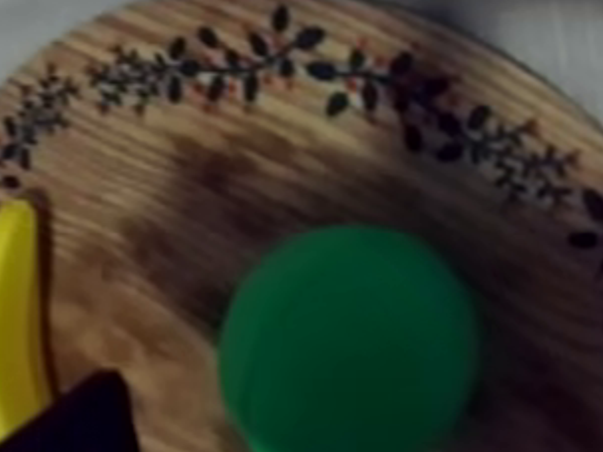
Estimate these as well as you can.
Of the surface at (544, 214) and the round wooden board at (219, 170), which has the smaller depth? Pretty sure it's the surface at (544, 214).
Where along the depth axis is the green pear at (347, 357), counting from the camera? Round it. Approximately 0.17 meters.
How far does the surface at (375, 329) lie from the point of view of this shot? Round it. 0.17 meters, roughly.
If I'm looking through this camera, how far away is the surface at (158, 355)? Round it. 0.25 meters, roughly.
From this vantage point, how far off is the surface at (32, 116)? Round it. Estimated at 0.24 meters.
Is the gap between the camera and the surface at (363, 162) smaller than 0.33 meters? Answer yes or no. yes
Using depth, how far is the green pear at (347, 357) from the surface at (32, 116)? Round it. Close to 0.14 meters.
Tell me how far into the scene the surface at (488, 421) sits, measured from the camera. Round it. 0.21 meters from the camera.
